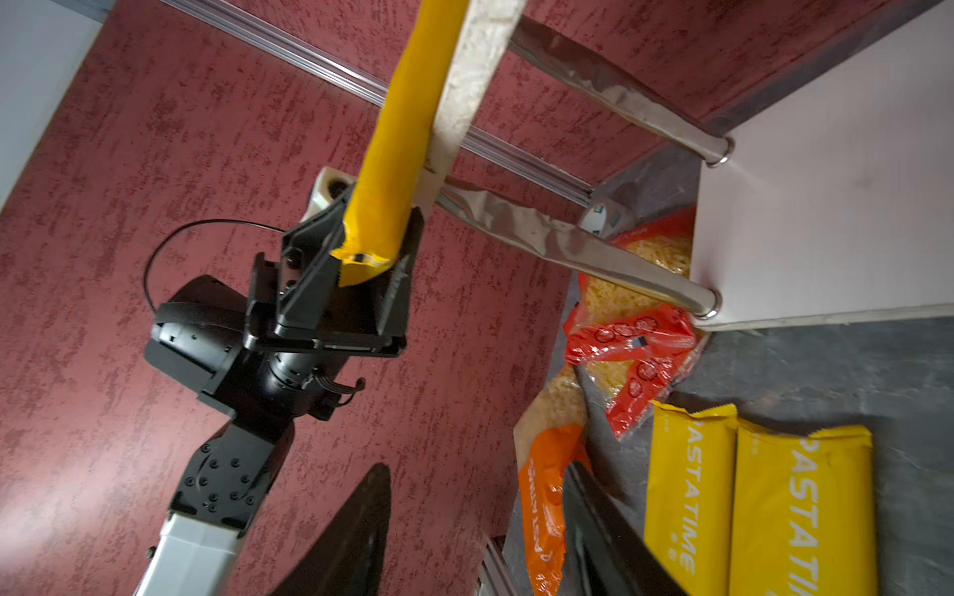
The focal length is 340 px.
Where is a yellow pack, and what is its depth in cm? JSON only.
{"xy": [693, 439], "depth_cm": 32.5}
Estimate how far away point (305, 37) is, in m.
0.617
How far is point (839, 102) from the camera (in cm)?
26.2
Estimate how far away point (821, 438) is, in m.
0.243
